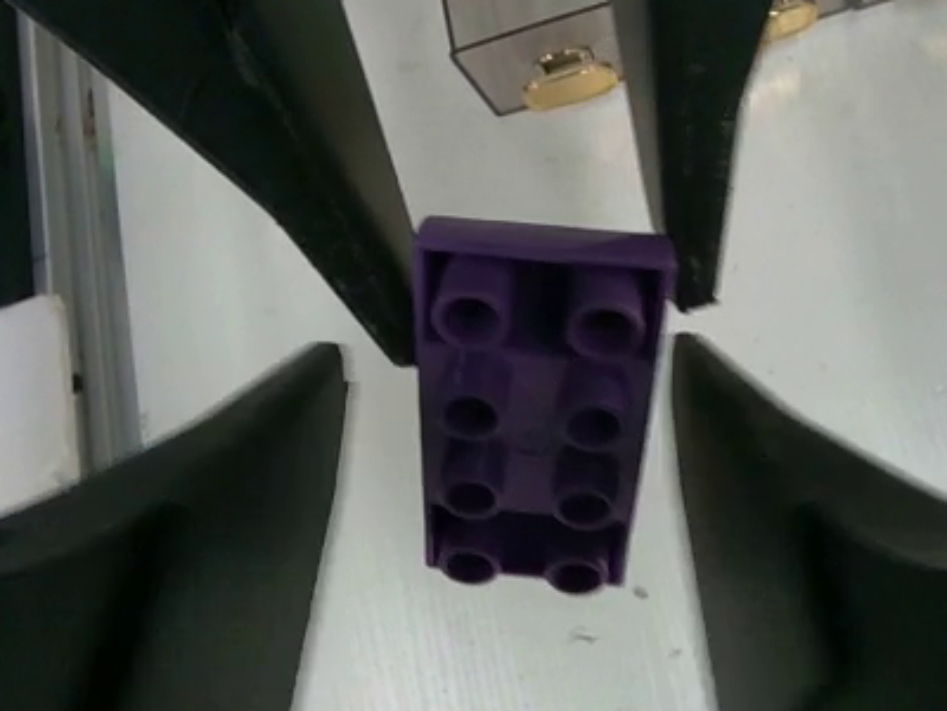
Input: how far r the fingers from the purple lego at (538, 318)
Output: Straight-line range from the fingertips to the purple lego at (538, 318): 2.8 centimetres.
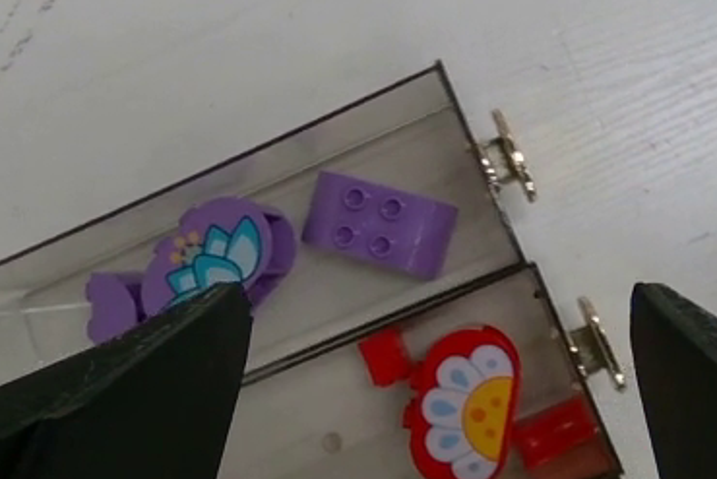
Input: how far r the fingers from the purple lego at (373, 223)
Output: Straight-line range from the fingertips to the purple lego at (373, 223): 16.7 centimetres.
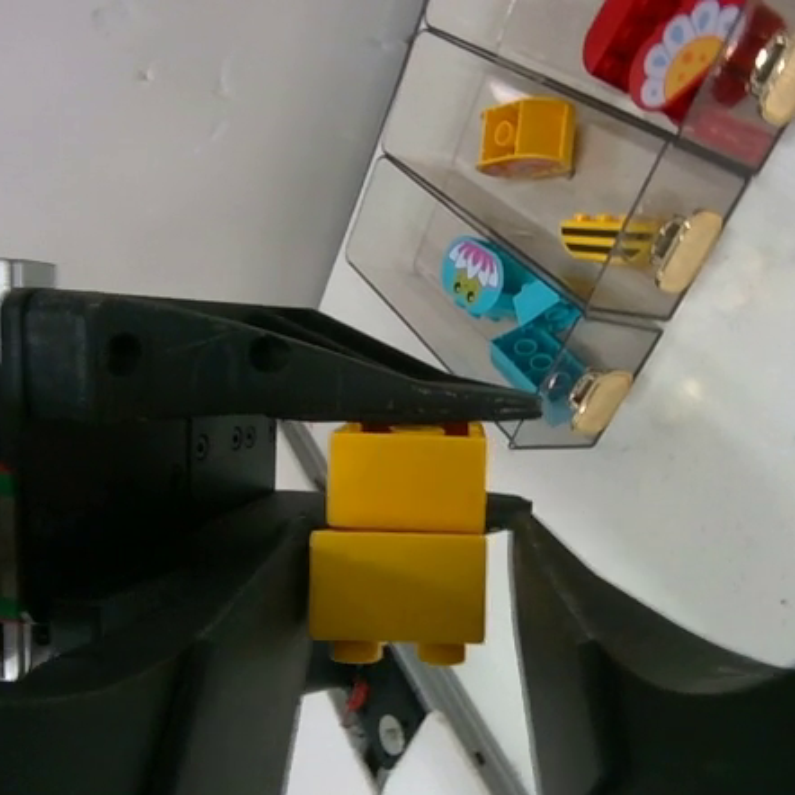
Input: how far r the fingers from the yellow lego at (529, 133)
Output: Straight-line range from the fingertips to the yellow lego at (529, 133): 30.6 centimetres.
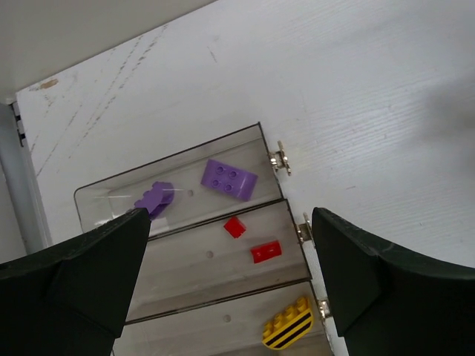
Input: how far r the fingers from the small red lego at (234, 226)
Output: Straight-line range from the fingertips to the small red lego at (234, 226): 18.5 centimetres.
